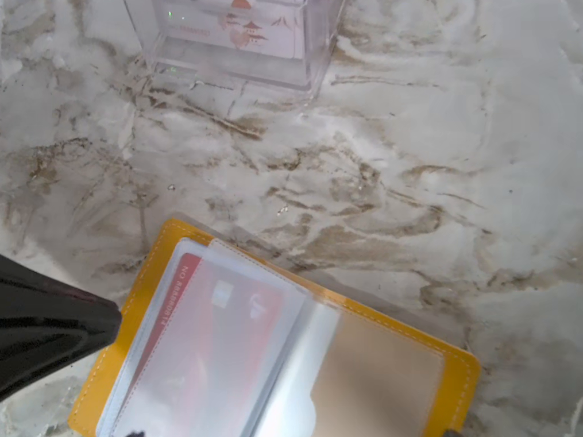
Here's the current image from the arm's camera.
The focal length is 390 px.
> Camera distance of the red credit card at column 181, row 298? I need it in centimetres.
17.7
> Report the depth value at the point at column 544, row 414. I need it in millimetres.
147
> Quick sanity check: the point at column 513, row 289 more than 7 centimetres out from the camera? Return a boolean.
True
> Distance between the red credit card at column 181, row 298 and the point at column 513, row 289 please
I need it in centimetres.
14.5
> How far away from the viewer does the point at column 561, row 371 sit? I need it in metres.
0.150
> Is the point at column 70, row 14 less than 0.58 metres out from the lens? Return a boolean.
True
